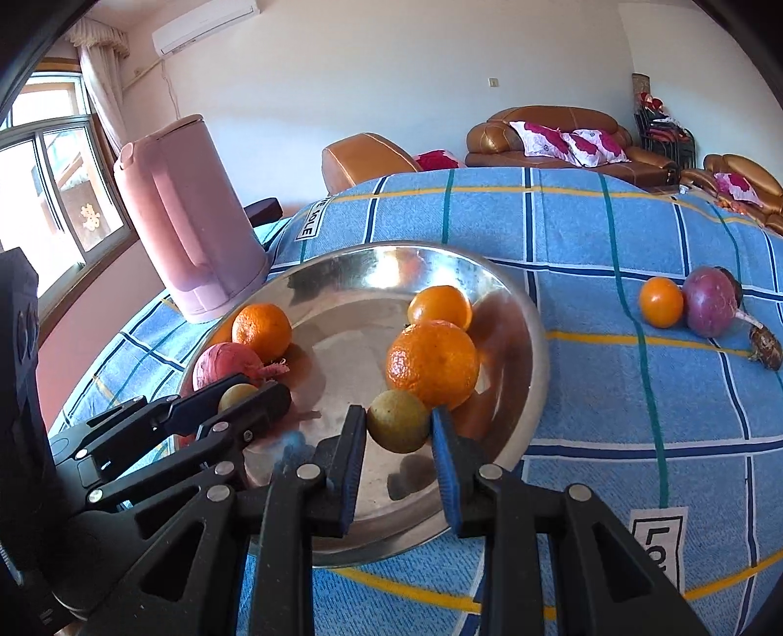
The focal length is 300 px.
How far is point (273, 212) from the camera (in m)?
1.665
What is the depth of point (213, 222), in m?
0.262
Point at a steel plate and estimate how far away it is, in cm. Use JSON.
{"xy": [343, 301], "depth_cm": 25.2}
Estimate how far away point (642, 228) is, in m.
0.184
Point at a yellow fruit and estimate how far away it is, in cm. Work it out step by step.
Location: (398, 418)
Endpoints: (397, 390), (397, 452)
Size in the image = 452 - 390 = 62 px
Physical size ≈ 2.5 cm
Depth = focal length × physical size / size in the image = 300 × 2.5 / 62 = 12.1 cm
